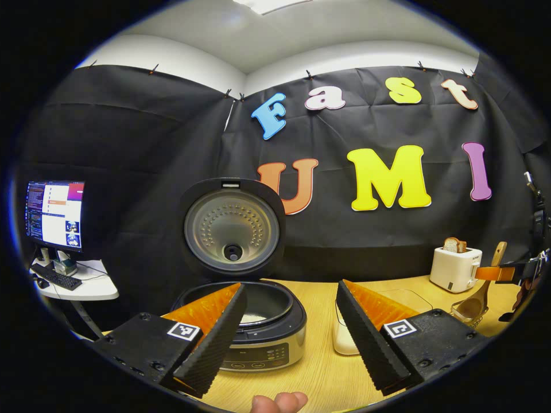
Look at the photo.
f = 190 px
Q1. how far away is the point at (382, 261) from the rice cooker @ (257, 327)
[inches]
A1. Around 23.5 inches

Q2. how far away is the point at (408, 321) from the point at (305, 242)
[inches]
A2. Around 27.8 inches

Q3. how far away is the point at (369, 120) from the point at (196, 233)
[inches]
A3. Around 31.7 inches

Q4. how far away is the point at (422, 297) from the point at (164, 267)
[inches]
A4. Around 42.7 inches

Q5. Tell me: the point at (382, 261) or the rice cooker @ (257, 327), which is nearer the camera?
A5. The rice cooker @ (257, 327)

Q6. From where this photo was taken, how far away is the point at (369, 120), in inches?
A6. Around 25.1 inches

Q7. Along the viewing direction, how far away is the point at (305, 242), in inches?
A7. Around 29.6 inches

